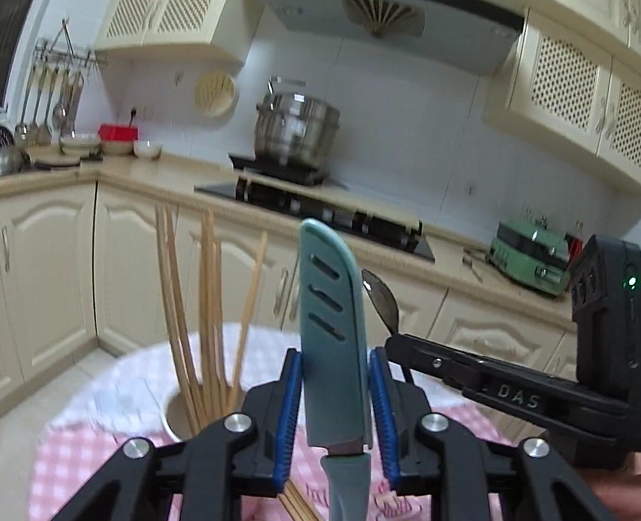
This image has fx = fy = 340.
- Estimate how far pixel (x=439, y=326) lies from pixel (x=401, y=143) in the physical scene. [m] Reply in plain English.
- Just about 0.79 m.
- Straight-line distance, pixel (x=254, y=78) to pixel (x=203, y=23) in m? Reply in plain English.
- Close to 0.38 m.
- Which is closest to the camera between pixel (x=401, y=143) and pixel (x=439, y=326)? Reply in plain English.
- Pixel (x=439, y=326) sits closer.
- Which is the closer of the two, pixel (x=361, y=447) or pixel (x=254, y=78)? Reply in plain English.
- Pixel (x=361, y=447) is in front.
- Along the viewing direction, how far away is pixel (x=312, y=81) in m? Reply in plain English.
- 1.31 m, roughly.
